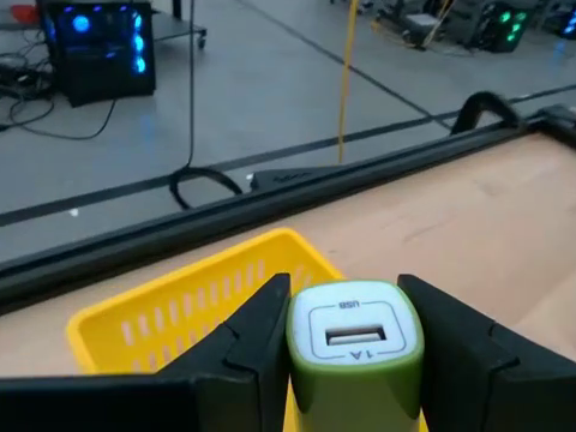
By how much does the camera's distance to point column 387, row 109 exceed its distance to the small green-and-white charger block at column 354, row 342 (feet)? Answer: ~8.0 feet
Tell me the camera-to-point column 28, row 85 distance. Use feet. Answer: ~6.9 feet
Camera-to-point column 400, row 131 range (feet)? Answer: ~7.6 feet
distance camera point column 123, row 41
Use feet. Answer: ~6.7 feet
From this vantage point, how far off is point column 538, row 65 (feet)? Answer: ~12.9 feet
